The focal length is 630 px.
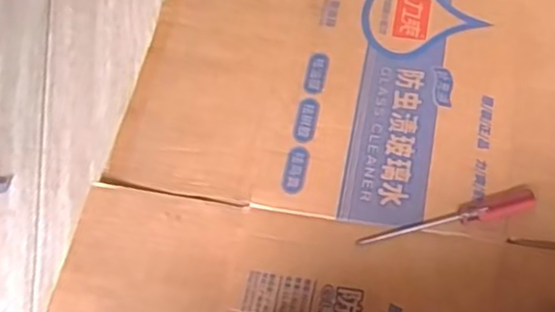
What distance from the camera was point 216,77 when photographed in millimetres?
762

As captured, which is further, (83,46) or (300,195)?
(83,46)

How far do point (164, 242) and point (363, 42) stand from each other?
1.064ft

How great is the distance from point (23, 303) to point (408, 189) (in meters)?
0.409

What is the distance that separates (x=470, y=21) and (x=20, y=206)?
1.809ft

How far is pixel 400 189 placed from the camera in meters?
0.675

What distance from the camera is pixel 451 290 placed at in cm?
62.0

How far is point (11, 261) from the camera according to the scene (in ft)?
2.319

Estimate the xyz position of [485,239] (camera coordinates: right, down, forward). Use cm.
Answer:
(22.0, 8.8, 63.3)

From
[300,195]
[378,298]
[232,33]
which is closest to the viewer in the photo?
[378,298]

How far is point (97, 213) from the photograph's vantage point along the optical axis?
2.227 feet

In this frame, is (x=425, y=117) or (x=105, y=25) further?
(x=105, y=25)

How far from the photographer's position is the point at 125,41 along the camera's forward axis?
826 millimetres

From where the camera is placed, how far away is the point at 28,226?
72.0 cm

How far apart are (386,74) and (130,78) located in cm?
30.2

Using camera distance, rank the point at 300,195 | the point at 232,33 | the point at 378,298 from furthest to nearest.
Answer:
the point at 232,33 → the point at 300,195 → the point at 378,298

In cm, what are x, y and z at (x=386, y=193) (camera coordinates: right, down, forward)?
(12.0, 4.1, 67.3)

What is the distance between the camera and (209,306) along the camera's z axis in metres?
0.651

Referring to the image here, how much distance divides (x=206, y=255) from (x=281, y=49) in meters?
0.260

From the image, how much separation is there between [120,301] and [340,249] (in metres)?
0.224

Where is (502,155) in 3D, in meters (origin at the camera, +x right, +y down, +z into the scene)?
(0.251, -0.001, 0.667)

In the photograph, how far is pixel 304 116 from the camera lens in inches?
28.47

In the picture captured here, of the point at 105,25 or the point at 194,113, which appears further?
the point at 105,25
